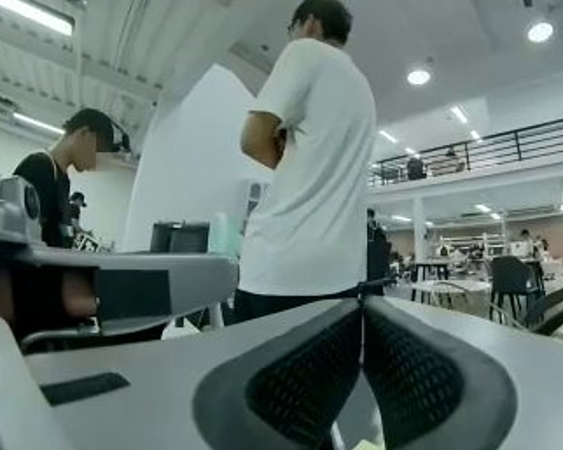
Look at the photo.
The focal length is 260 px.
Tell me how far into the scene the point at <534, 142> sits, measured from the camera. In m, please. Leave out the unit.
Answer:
3.655
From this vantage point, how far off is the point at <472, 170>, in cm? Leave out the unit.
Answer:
467.3
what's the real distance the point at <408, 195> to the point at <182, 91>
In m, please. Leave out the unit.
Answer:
5.482
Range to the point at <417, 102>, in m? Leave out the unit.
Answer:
5.754
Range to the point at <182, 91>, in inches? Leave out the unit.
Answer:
104.2
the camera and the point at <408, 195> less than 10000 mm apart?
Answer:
Yes.
